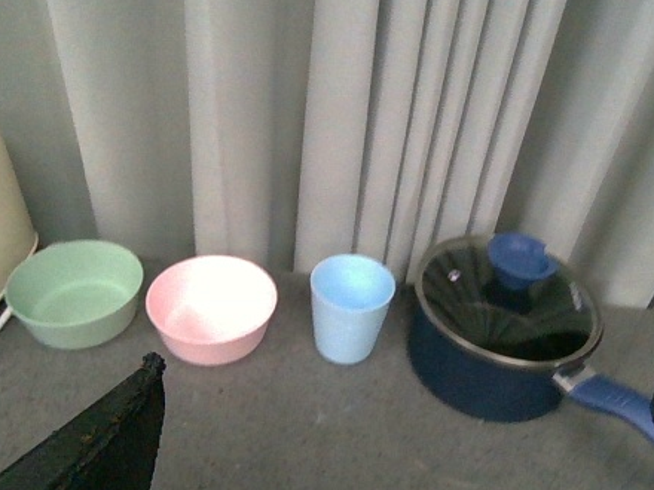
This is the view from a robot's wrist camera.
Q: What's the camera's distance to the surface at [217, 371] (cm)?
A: 53.5 centimetres
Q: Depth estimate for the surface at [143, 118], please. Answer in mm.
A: 577 millimetres
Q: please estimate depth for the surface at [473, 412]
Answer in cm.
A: 51.0 centimetres
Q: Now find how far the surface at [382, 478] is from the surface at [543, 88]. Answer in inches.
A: 14.5 inches
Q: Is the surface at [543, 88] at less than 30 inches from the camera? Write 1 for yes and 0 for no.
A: 1
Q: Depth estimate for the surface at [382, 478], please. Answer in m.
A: 0.462 metres
